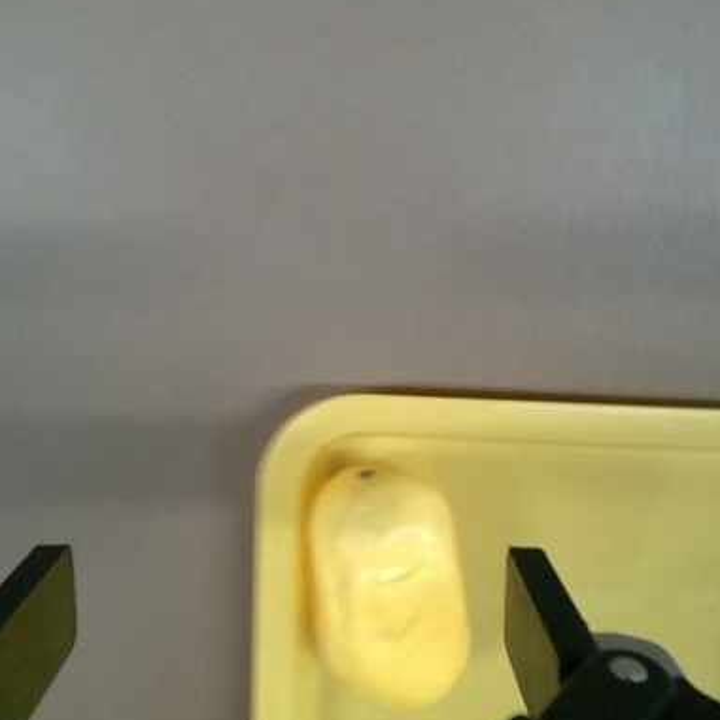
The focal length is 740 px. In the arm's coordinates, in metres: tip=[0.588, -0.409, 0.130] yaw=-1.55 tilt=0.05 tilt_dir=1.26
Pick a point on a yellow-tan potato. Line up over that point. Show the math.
Yellow-tan potato: at (384, 592)
Spot straight below the gripper: (320, 480)
Offset right in the picture ≈ 0.021 m
Offset up in the picture ≈ -0.031 m
Picture right, in the arm's axes = (cos(yaw), sin(yaw)) = (cos(-1.55), sin(-1.55)) = (0.021, -1.000)
Picture up, in the arm's axes = (-sin(yaw), cos(yaw)) = (1.000, 0.021)
Move = offset right × picture right + offset up × picture up = 0.021 × (0.021, -1.000) + (-0.031) × (1.000, 0.021) = (-0.031, -0.022) m
Goal = tip + move = (0.588, -0.409) + (-0.031, -0.022) = (0.557, -0.431) m
Distance to move = √((-0.031)² + (-0.022)²) = 0.038 m
Lined up to begin with (within 0.02 m)? 0.038 ≥ 0.02, so no
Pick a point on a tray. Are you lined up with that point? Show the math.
Tray: at (635, 482)
Spot straight below the gripper: (320, 480)
Offset right in the picture ≈ 0.112 m
Offset up in the picture ≈ -0.005 m
Picture right, in the arm's axes = (cos(yaw), sin(yaw)) = (cos(-1.55), sin(-1.55)) = (0.021, -1.000)
Picture up, in the arm's axes = (-sin(yaw), cos(yaw)) = (1.000, 0.021)
Move = offset right × picture right + offset up × picture up = 0.112 × (0.021, -1.000) + (-0.005) × (1.000, 0.021) = (-0.003, -0.112) m
Goal = tip + move = (0.588, -0.409) + (-0.003, -0.112) = (0.585, -0.521) m
Distance to move = √((-0.003)² + (-0.112)²) = 0.112 m
Lined up (within 0.02 m)? 0.112 ≥ 0.02, so no
